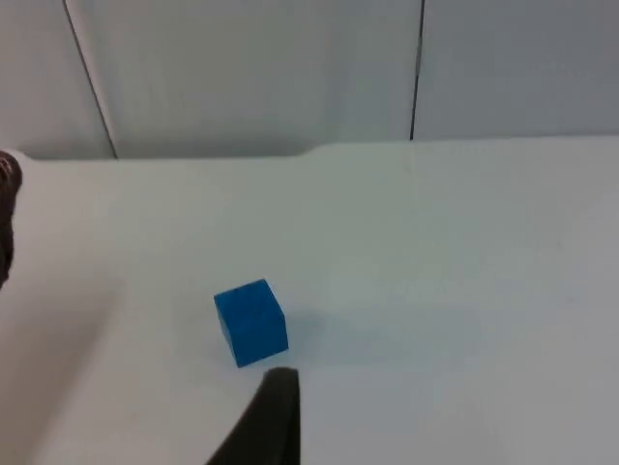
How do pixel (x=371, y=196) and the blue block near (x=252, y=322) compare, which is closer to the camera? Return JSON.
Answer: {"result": "blue block near (x=252, y=322)"}
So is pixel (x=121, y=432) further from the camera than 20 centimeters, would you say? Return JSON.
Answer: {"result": true}
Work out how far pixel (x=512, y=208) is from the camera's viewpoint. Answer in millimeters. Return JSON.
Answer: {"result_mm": 662}
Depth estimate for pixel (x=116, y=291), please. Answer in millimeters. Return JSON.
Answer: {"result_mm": 602}
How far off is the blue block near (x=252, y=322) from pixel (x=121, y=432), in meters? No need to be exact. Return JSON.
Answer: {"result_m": 0.14}
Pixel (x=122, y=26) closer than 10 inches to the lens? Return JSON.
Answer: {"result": false}
